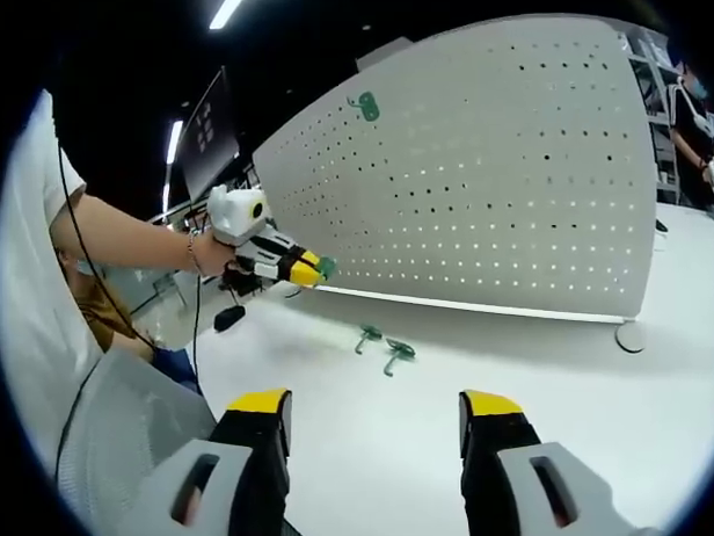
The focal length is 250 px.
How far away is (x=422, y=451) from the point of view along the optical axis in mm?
166

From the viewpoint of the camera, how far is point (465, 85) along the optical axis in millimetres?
197

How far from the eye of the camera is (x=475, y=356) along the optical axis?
0.816 feet

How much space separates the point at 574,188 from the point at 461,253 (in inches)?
6.84

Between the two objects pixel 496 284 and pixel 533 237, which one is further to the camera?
pixel 496 284

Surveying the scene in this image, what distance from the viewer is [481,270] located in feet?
0.97

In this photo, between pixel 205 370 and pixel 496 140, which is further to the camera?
pixel 205 370

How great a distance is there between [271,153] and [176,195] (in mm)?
5470

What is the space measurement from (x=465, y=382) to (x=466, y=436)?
18.1 cm

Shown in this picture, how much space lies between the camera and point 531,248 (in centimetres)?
23.7

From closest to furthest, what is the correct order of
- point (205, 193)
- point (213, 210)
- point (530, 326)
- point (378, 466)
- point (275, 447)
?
point (275, 447), point (378, 466), point (530, 326), point (213, 210), point (205, 193)

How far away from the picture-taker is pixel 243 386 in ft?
1.05

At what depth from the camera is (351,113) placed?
1.015ft

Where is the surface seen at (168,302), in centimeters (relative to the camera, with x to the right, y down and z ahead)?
(-416.9, 69.0, 419.0)

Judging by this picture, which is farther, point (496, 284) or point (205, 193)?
point (205, 193)

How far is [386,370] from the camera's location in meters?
0.28

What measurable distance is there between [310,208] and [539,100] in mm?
425

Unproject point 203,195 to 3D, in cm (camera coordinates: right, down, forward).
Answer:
(-66.4, -31.7, 87.5)

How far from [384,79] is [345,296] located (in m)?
0.41

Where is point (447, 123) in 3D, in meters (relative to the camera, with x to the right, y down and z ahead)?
(0.103, -0.170, 0.236)

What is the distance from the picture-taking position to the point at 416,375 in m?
0.26

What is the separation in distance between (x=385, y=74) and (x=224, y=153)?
64.7cm

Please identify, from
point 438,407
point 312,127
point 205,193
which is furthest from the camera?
point 205,193
